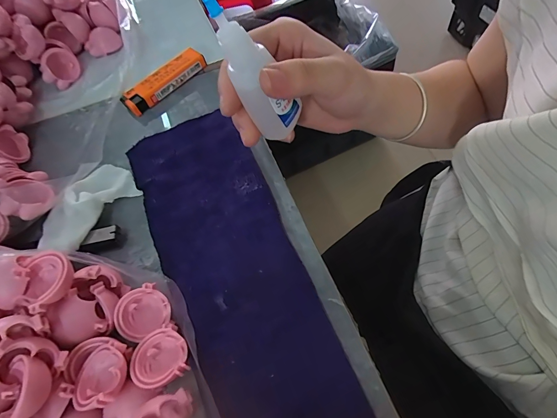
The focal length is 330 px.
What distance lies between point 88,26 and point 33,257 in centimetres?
25.3

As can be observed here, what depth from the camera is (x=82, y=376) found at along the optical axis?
0.18 m

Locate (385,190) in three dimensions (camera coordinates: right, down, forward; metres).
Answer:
(0.430, -0.074, 1.280)

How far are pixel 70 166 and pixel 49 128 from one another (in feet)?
0.17

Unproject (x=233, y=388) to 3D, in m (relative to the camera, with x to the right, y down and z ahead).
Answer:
(-0.023, 0.094, 0.175)

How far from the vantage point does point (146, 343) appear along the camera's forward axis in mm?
190

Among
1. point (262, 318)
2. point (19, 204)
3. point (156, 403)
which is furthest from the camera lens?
point (19, 204)

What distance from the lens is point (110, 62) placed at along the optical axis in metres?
0.33

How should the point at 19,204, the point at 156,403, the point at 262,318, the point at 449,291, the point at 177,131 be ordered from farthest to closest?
the point at 449,291 → the point at 177,131 → the point at 19,204 → the point at 262,318 → the point at 156,403

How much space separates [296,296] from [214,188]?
0.10 metres

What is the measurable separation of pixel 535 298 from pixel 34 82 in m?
0.47

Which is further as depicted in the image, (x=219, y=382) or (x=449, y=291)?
(x=449, y=291)

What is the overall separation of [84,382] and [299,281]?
0.12m

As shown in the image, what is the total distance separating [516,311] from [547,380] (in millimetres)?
54

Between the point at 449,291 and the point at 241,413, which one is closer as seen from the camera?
the point at 241,413

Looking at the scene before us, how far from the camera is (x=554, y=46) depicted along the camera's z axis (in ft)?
0.61

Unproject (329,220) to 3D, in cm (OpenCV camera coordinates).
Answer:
(20.6, 4.7, 129.2)

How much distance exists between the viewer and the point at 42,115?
31.0 cm

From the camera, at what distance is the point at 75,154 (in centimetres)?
28.5

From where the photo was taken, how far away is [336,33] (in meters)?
1.09

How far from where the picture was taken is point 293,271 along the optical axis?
20.5cm

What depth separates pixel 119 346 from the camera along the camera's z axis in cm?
18.2
